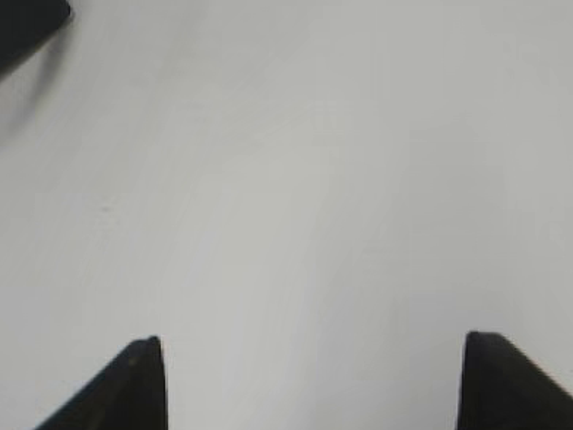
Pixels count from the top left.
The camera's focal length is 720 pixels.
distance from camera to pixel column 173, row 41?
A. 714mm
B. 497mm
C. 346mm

B

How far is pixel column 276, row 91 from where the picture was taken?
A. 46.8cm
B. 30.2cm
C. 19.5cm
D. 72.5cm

A

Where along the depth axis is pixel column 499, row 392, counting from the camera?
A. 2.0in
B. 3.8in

B

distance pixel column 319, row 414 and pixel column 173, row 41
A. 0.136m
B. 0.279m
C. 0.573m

B

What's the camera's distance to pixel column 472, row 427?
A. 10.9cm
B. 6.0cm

A

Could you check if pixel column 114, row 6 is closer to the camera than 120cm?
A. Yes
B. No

A

